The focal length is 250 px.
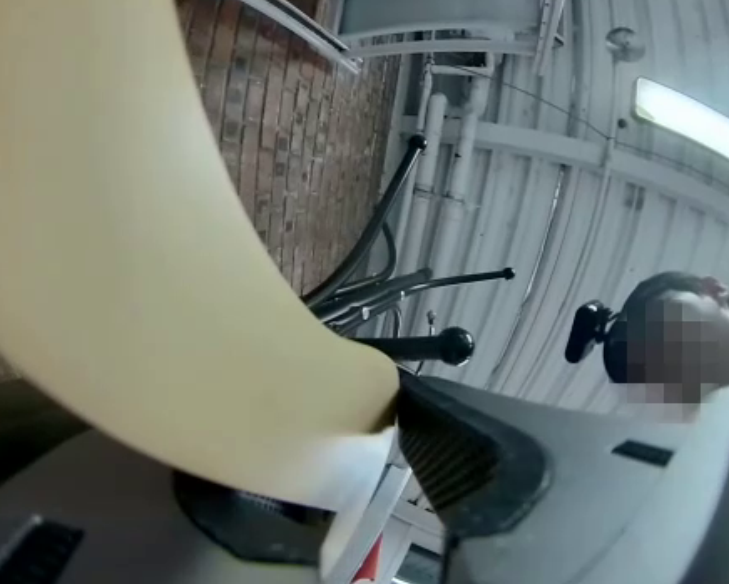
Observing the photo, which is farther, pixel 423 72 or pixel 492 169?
pixel 492 169

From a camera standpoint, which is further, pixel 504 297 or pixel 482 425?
pixel 504 297

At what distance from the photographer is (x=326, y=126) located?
31.48 inches

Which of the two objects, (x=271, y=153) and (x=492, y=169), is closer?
(x=271, y=153)

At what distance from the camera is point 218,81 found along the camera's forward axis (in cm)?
41.7

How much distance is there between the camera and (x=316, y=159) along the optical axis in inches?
32.57

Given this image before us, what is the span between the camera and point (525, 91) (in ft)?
3.503

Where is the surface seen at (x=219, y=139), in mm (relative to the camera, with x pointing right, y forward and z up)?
(-362, 498, 368)

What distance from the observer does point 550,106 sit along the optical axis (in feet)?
3.414

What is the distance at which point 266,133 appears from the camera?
603 mm

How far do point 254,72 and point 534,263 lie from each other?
167.6cm

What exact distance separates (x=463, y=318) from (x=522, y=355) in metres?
0.484

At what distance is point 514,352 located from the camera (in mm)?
1601

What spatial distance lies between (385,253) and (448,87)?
1.004 m

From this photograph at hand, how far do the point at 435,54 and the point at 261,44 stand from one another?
1.011m

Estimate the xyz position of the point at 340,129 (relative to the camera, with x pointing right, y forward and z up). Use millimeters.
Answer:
(-96, 869, 643)

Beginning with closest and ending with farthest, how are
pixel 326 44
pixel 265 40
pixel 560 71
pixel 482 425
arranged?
pixel 482 425 < pixel 265 40 < pixel 326 44 < pixel 560 71

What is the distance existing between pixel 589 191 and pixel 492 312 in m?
0.961

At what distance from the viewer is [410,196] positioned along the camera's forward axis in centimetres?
121.9

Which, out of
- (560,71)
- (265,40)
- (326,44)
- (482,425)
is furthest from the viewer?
(560,71)

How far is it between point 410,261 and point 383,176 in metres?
0.512

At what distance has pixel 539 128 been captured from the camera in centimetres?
112.5

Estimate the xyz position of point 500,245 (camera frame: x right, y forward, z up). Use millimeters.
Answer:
(860, 1456, 276)
